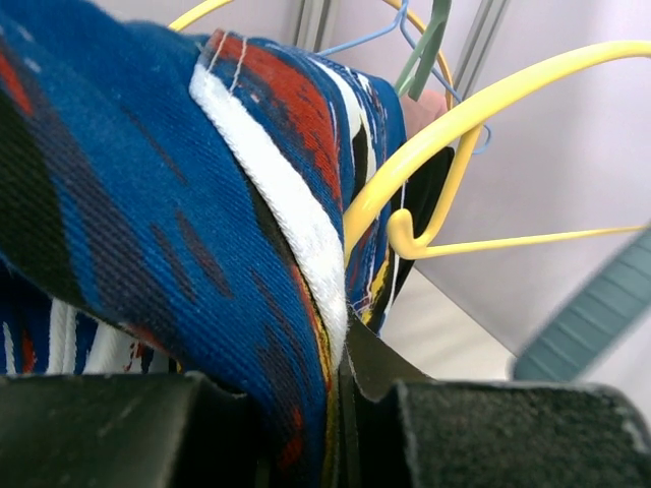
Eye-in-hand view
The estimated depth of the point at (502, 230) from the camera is 67.4 cm.
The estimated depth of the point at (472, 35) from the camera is 64.2 cm.
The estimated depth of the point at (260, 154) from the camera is 7.9 cm.
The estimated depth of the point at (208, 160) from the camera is 7.1 cm.
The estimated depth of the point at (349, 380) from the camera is 7.3 cm.
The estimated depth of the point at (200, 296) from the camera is 6.0 cm.
